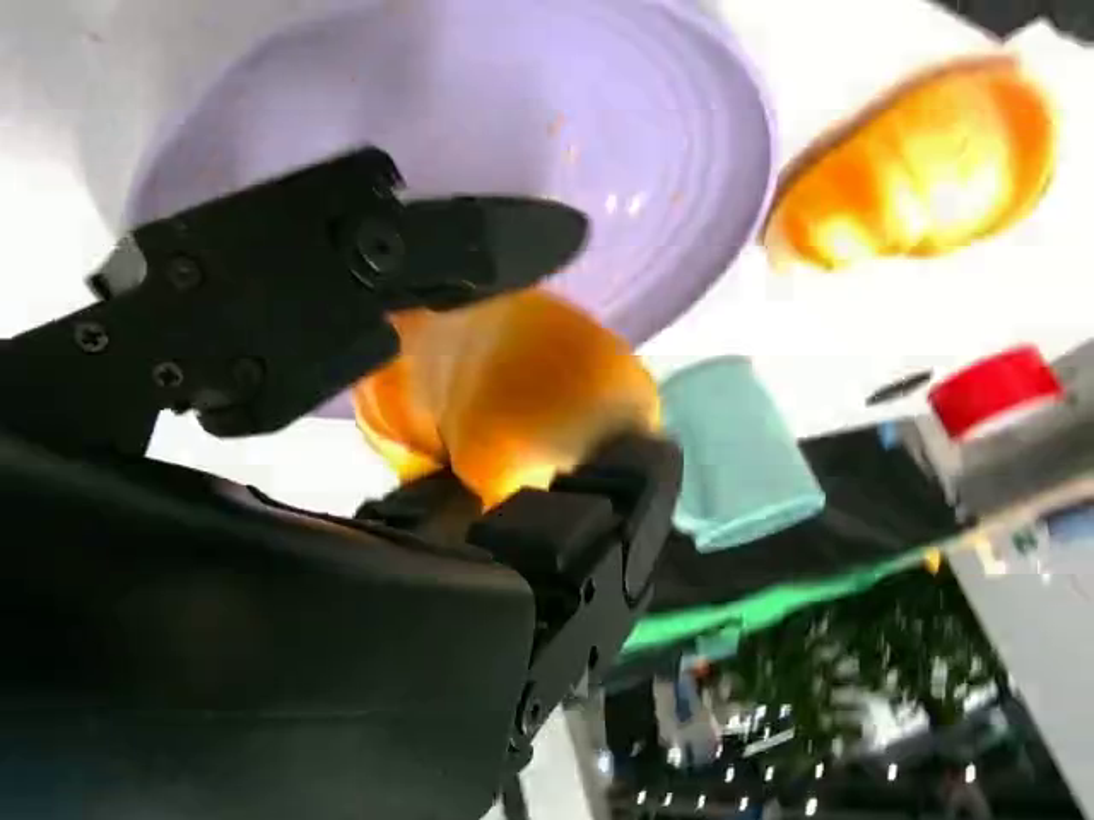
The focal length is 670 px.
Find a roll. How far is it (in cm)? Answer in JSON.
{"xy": [917, 163], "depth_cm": 22.3}
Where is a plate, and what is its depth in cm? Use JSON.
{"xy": [513, 120], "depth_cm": 18.7}
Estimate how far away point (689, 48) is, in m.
0.164
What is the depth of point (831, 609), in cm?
403.4
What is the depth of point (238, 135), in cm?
16.1
